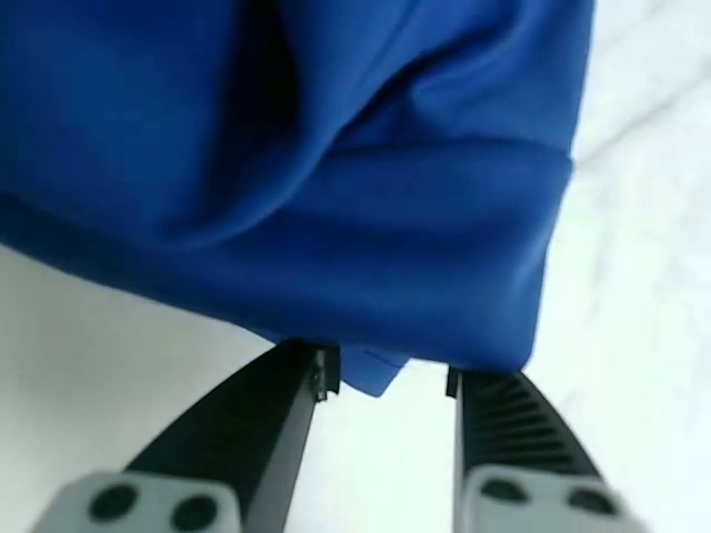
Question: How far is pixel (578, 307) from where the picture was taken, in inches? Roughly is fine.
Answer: About 5 in.

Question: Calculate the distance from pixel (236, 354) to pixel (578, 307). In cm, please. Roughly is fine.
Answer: About 9 cm.

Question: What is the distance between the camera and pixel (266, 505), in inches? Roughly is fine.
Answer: About 3 in.

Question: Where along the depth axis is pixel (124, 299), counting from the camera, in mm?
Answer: About 126 mm.

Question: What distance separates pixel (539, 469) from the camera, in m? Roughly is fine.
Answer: About 0.08 m.

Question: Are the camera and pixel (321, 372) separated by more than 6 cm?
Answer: Yes.

